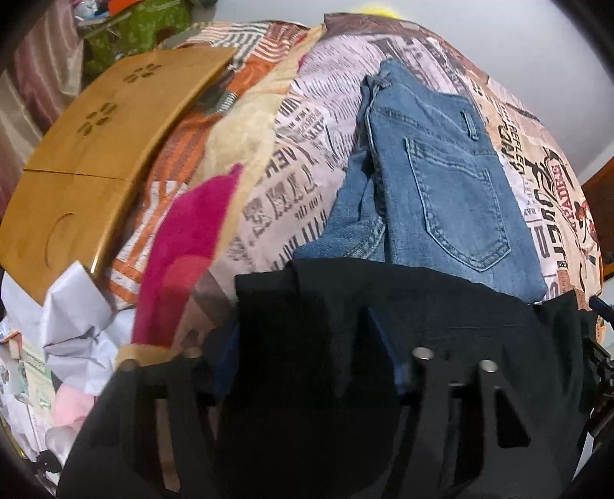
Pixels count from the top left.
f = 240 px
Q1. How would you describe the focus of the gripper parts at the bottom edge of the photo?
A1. Somewhat blurred

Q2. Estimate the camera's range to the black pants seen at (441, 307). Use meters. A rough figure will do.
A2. 0.13 m

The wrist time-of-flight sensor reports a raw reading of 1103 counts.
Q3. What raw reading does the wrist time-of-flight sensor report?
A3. The sensor reports a raw reading of 1103 counts.

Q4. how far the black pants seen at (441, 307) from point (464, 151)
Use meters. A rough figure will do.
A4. 0.20 m

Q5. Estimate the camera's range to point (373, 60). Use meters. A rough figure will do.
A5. 0.27 m

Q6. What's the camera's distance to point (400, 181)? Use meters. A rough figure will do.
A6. 0.18 m

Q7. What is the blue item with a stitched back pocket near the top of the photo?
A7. A denim garment, likely jeans

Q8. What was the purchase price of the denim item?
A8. The photo cannot show that.

